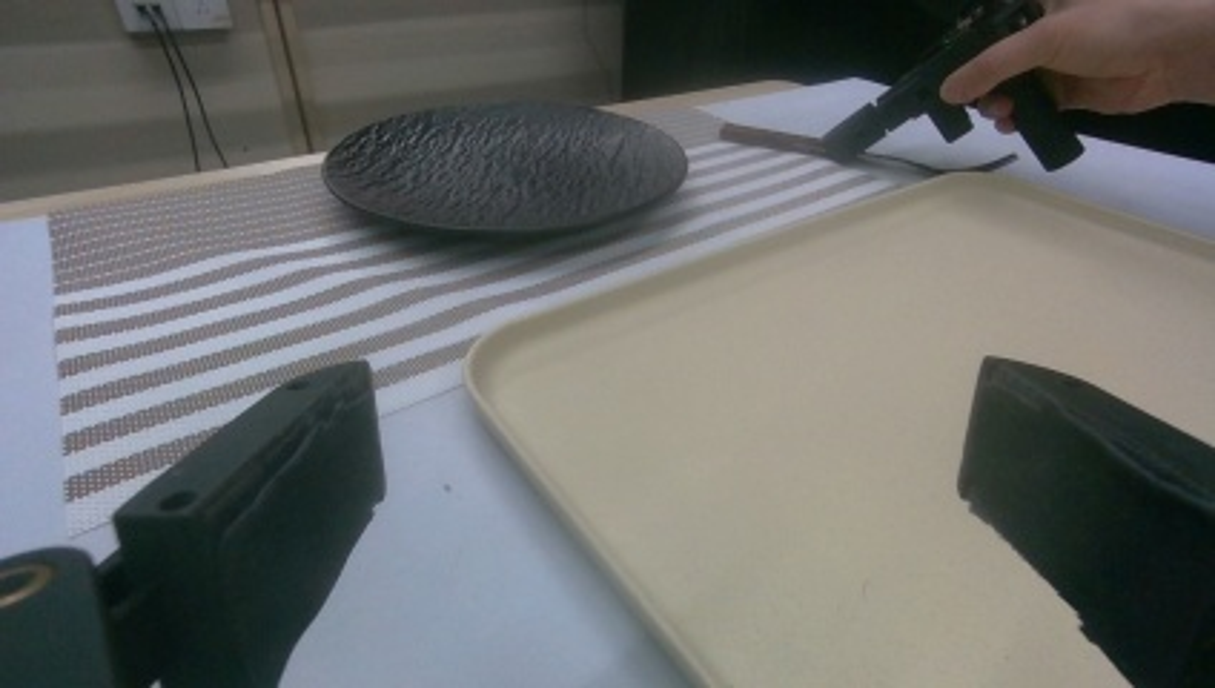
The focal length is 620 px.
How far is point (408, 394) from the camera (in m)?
0.227
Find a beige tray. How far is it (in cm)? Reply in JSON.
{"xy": [726, 408], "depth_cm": 22.3}
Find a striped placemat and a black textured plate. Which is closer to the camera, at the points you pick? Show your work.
Striped placemat: at (233, 285), depth ≈ 28.2 cm
Black textured plate: at (528, 167), depth ≈ 39.3 cm
Comparison: 28.2 < 39.3
Closer to the camera: striped placemat
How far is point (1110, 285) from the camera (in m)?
0.306
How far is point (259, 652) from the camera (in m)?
0.063
